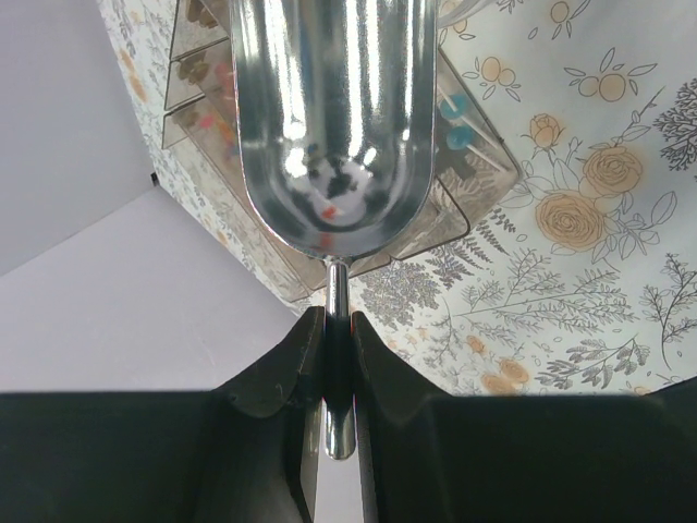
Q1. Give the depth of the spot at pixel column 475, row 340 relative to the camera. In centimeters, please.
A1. Approx. 39.1 centimeters.

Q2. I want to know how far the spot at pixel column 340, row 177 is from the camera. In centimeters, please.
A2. Approx. 12.2 centimeters.

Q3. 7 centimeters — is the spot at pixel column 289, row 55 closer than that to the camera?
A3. No.

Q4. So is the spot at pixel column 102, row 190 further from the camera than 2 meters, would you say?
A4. No.

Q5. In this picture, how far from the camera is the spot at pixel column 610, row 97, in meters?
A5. Approx. 0.198 meters.

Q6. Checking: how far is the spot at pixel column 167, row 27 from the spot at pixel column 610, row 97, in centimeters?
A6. Approx. 43.1 centimeters.

